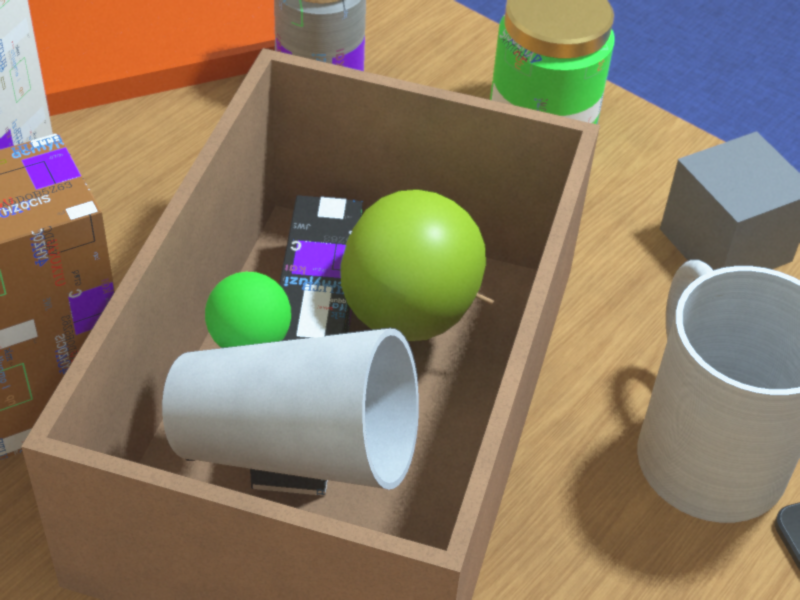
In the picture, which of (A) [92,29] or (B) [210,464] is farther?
(A) [92,29]

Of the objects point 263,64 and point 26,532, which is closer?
point 26,532

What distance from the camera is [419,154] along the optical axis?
809 mm

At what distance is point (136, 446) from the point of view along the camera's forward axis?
72.8 cm

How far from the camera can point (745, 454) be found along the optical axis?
27.11 inches

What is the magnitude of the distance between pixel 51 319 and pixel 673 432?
32.1 cm

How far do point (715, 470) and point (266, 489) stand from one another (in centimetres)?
23.5

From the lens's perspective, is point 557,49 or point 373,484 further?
point 557,49

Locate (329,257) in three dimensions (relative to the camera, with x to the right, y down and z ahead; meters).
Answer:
(-0.041, -0.024, 0.789)

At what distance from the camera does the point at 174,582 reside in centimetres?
65.1

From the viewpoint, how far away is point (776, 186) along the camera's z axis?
2.708ft

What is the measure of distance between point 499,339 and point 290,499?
0.541 feet

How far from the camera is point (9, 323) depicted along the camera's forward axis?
26.46 inches

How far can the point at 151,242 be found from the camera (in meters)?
0.688

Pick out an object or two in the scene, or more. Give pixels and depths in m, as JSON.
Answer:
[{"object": "cube", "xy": [735, 206], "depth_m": 0.812}, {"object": "mug", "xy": [716, 418], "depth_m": 0.676}]

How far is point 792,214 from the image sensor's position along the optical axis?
2.714ft

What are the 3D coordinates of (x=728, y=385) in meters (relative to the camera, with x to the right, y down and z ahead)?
(0.157, 0.041, 0.657)

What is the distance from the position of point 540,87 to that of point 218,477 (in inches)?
12.98
